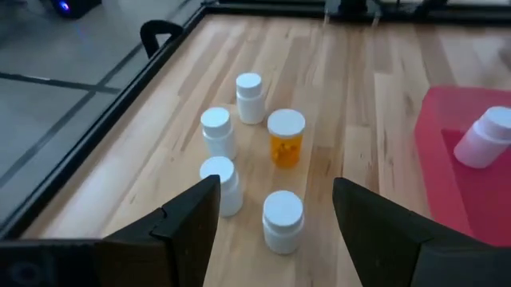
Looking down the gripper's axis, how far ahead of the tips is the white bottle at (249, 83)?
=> 26.6 cm
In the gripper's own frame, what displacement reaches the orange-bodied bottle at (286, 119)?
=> 2.3 cm to the right; 2.1 cm down; 20.5 cm forward
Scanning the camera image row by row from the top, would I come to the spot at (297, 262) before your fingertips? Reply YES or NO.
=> NO
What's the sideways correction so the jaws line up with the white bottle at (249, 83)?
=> 2.2 cm to the left
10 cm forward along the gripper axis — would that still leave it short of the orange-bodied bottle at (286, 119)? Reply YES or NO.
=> YES
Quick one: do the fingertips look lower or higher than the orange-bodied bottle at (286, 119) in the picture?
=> lower
